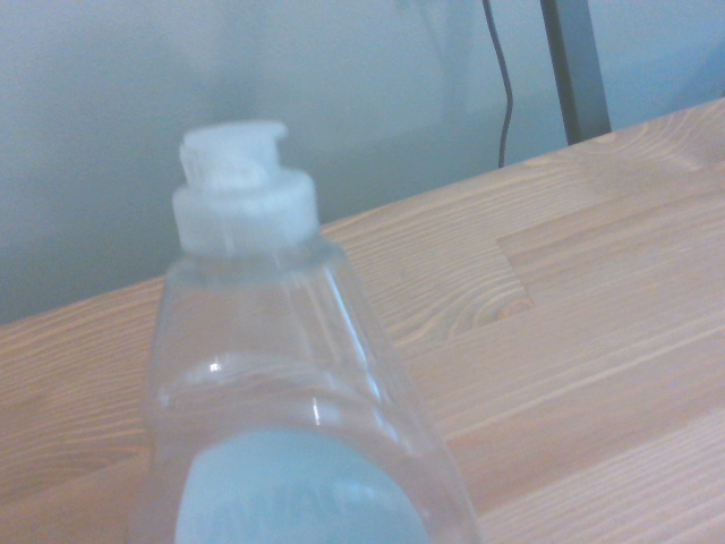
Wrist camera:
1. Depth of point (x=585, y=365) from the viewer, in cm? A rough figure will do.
35cm
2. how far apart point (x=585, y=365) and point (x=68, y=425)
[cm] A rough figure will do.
25cm
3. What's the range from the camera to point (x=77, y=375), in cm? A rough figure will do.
35cm
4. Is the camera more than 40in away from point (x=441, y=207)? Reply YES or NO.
NO
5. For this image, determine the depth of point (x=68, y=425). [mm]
331mm
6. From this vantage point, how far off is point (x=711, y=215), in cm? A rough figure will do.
40cm
